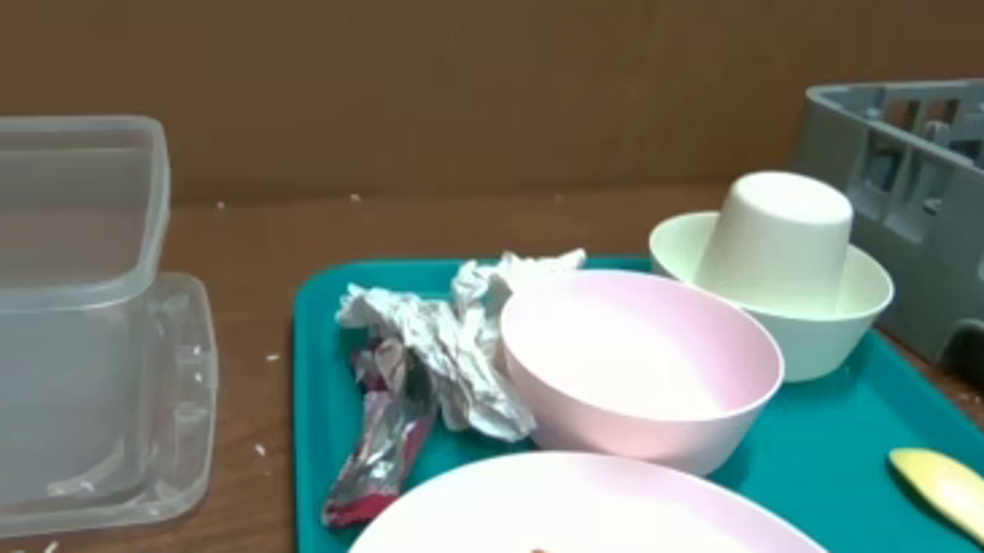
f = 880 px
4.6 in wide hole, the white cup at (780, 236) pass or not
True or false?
true
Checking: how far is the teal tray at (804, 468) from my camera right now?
15.1 in
